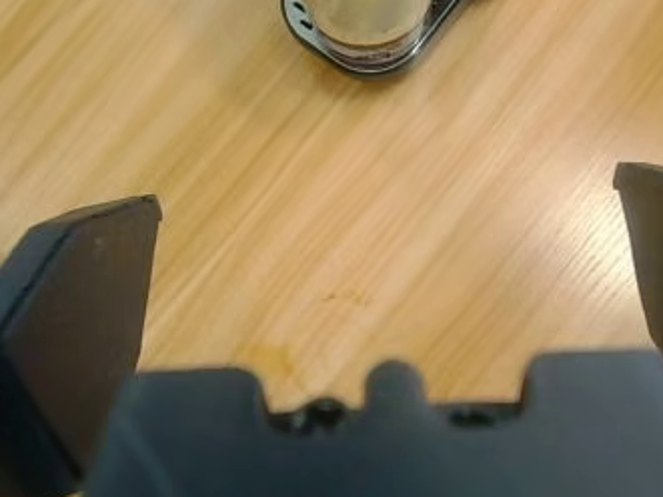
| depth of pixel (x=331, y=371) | 30.8cm |
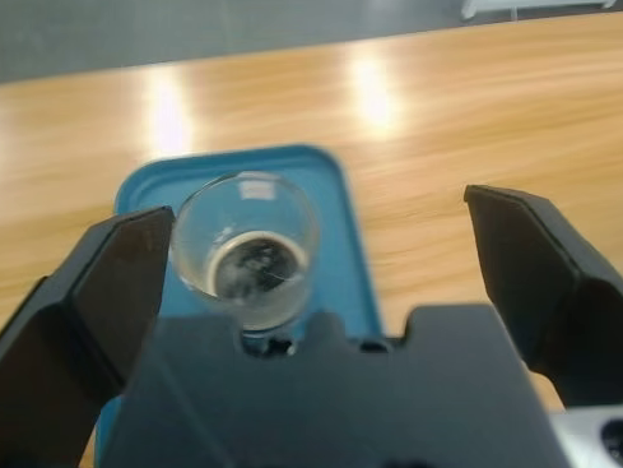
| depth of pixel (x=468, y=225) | 28.3cm |
